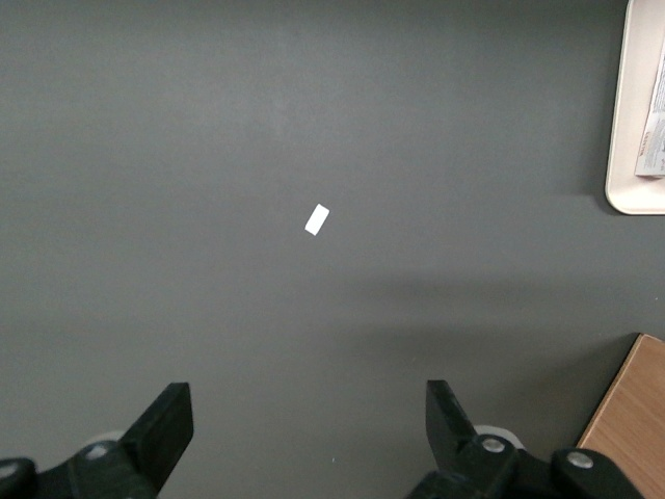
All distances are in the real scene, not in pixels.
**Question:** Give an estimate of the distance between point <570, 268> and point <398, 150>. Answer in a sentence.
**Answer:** I'd say 0.268 metres.

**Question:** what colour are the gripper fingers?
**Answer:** They're black.

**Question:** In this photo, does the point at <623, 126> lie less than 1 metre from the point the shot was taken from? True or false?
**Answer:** True

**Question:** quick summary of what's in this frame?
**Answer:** A grey surface with a small white rectangular piece near the middle, a pale tray-like item holding something with printed text at top right, a brown wood-look object at lower right, and black gripper fingers along the bottom edge.

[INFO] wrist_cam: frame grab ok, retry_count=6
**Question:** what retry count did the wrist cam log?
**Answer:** It logged a retry count of 6.

